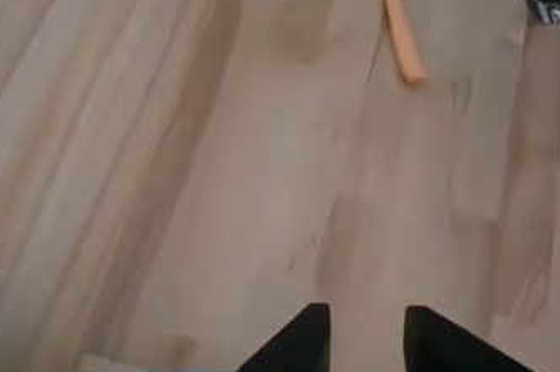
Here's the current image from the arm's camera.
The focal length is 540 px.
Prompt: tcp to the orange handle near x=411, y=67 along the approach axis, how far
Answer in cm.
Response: To be level with the orange handle near x=411, y=67, the gripper must still advance 39.4 centimeters.

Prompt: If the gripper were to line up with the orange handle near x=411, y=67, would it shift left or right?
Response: To grasp the orange handle near x=411, y=67, the jaws have to slide right.

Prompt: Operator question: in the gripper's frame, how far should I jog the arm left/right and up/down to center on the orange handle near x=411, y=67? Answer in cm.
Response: The sideways and vertical offset from the gripper's axis to the orange handle near x=411, y=67 is 6.1 centimeters to the right and 3.7 centimeters up.

